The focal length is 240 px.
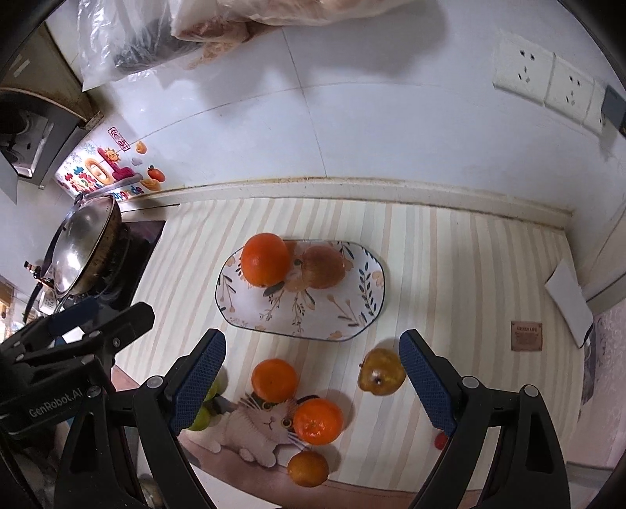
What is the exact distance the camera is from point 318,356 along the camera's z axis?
1.100 ft

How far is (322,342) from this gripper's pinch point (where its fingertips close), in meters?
0.23

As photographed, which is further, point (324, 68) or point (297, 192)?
point (297, 192)

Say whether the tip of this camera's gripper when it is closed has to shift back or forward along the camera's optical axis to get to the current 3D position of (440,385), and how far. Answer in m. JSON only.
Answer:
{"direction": "back", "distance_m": 0.059}

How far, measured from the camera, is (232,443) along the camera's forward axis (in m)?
0.29

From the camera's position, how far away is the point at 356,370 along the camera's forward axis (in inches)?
12.33

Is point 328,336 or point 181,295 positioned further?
point 181,295

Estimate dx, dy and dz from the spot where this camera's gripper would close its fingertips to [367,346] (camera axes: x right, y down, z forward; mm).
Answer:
(79, 78, 195)

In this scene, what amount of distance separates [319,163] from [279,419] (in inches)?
16.73

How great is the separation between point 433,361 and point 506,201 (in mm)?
428

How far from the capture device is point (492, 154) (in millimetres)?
271

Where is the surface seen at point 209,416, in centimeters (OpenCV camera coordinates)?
(-15.9, 23.7, 30.3)

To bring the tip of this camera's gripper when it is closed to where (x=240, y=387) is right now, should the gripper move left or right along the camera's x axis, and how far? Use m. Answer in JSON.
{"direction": "left", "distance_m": 0.111}

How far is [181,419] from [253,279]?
29.4 cm

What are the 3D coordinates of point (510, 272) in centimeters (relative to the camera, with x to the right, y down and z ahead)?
(34.2, 1.1, 31.0)

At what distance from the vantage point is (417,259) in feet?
1.20

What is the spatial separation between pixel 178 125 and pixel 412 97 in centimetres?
40.9

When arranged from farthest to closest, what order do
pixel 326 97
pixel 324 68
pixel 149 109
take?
pixel 149 109, pixel 326 97, pixel 324 68

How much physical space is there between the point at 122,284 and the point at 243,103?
533mm

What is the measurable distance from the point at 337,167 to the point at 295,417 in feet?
1.31

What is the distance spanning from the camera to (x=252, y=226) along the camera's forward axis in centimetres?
48.0

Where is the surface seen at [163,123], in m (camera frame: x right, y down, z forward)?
(-0.292, -0.282, 0.351)

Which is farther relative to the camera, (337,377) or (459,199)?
(459,199)

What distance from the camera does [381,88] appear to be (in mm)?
247

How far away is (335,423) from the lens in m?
0.25

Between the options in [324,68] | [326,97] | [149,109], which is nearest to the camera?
[324,68]

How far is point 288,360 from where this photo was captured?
0.34 metres
